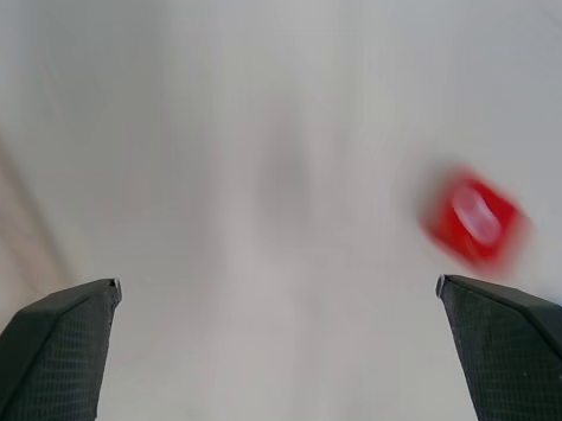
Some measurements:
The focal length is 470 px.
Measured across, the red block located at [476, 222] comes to 3.4cm.
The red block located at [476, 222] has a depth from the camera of 18.8cm.
